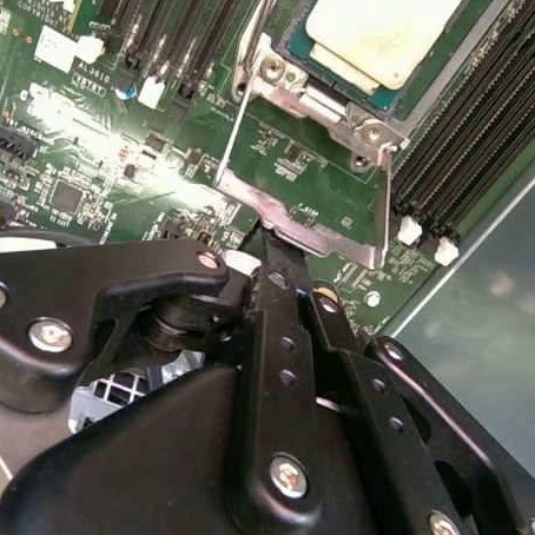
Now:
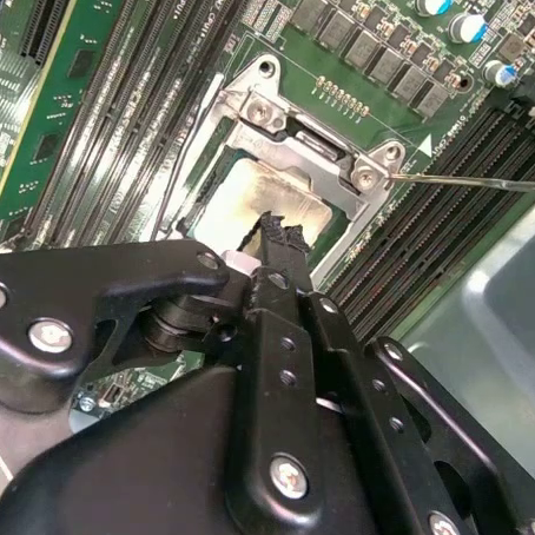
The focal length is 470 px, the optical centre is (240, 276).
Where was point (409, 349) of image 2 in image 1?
[530, 183]
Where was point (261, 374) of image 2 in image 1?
on the gripper
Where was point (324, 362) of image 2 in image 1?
on the gripper
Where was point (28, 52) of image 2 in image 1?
out of view
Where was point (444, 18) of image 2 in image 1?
out of view
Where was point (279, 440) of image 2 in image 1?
on the gripper
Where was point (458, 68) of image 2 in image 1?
out of view
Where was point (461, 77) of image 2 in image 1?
out of view
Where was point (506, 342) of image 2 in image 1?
out of view
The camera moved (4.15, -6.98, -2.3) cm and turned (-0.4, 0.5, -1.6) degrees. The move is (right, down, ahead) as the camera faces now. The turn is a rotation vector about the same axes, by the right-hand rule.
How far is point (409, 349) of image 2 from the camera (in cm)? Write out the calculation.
Match in image 1: (530, 183)
Lens distortion: small
Corrected for the turn = (530, 183) rotated by (0.4, -0.5, 1.6) degrees = (527, 188)
Disparity in y = 188 - 349 = -161 px
Pixels from centre = 188 - 276 = -88 px
Depth = (focal length * move down - pixels from centre * move ahead) / disparity = (470 * (-6.98) - (-88) * (-2.3)) / (-161) = (-3280.6 - 202.4) / (-161) = -3483 / (-161) = 21.6 cm
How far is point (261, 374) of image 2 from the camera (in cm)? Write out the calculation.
Match in image 1: it moves with the camera, so can't triangulate
Depth ≈ 8.0 cm
